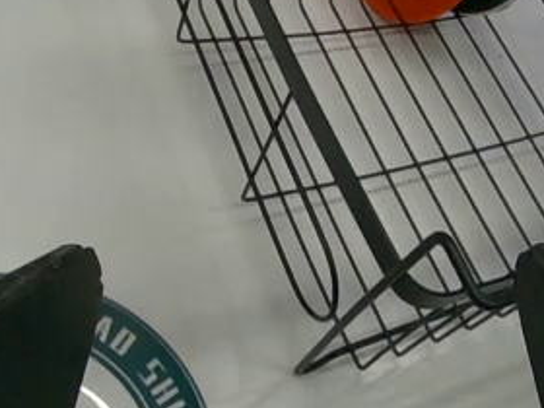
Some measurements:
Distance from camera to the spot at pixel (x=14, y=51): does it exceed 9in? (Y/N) Y
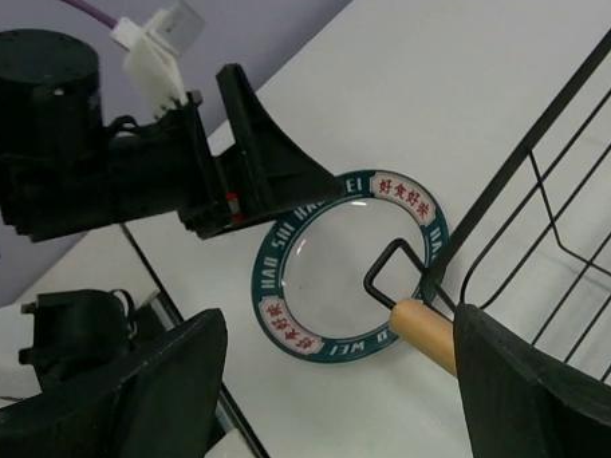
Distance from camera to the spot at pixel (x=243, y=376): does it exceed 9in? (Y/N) Y
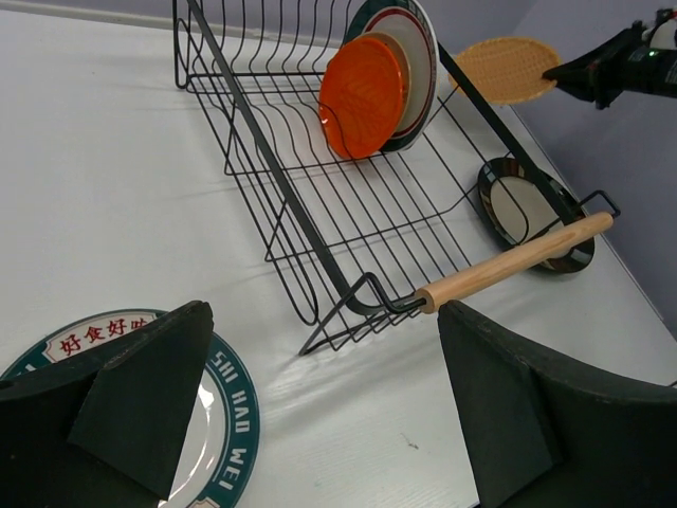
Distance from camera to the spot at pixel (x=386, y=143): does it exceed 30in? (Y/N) N
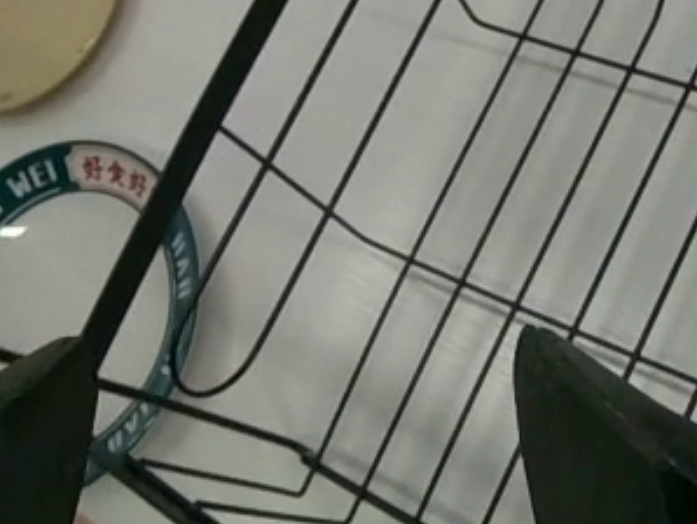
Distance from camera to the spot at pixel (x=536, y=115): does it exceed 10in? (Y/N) Y
